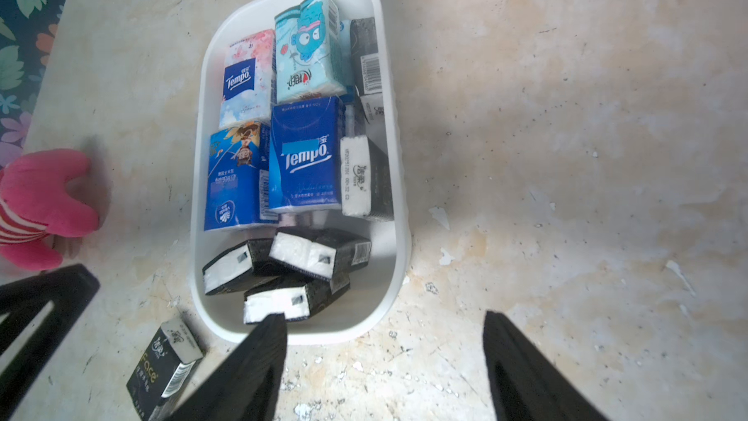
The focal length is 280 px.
how much further does the gripper need to advance to be level with the blue packet near (237,189)
Use a full sentence.
Answer: Projected onto the approach axis, the distance from the fingertips to the blue packet near (237,189) comes to 0.111 metres.
Relative to my gripper, is the blue packet near (237,189) on the left or the right? Use a full sentence.
Answer: In this image, the blue packet near (237,189) sits on the gripper's left.
